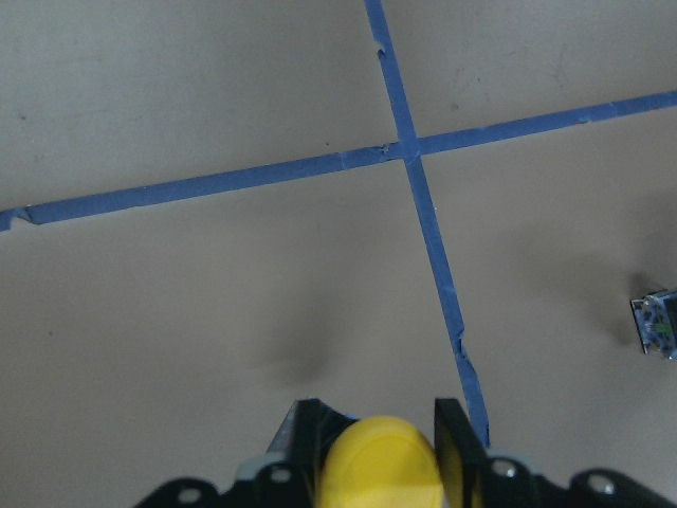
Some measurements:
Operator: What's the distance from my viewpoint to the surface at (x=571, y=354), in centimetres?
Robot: Roughly 27.5 cm.
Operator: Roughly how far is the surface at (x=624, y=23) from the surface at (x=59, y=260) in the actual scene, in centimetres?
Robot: Just about 35.5 cm.
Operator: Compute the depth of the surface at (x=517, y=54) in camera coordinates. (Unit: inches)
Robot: About 11.5 in.
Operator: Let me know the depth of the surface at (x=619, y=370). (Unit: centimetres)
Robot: I'd say 27.9 cm.
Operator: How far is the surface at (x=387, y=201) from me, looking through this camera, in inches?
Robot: It's 10.5 in away.
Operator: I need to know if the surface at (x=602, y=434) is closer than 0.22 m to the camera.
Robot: no
